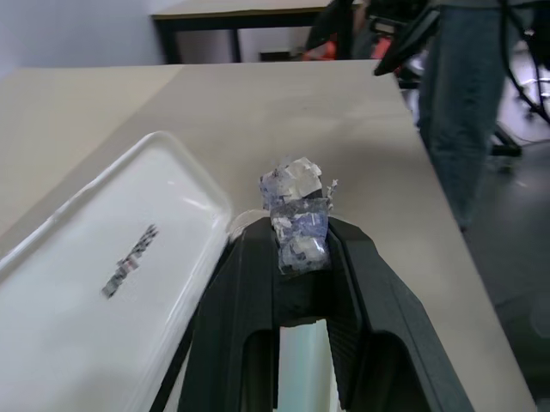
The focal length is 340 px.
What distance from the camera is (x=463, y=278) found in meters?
0.218

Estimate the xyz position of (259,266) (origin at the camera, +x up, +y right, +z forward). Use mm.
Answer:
(-12, -3, 69)

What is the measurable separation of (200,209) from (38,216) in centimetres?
16.4

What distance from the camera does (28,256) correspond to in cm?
15.7

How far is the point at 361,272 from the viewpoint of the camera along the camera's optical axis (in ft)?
0.224

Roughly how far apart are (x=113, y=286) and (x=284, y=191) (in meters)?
0.134

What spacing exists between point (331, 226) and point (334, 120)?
35.6cm

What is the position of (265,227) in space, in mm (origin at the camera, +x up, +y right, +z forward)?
(-5, -2, 84)

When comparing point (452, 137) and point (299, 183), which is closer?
point (299, 183)

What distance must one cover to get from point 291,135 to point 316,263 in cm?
32.8

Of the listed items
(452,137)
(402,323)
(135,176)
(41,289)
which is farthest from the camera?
(452,137)

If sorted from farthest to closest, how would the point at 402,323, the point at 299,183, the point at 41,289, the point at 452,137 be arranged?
the point at 452,137 > the point at 41,289 > the point at 299,183 > the point at 402,323

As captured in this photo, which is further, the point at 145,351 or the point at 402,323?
the point at 145,351

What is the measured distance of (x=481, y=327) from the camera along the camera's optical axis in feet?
0.619

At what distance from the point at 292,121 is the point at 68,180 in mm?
260

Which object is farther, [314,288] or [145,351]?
[145,351]

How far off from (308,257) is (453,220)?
0.229 metres

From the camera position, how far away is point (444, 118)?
2.849 feet

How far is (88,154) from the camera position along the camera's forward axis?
392 mm

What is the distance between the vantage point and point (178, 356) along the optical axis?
0.622 ft

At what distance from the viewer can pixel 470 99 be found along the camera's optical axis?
0.832 m

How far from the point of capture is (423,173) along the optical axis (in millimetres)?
318

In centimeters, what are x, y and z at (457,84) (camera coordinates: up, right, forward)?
(30.5, 45.4, 82.8)
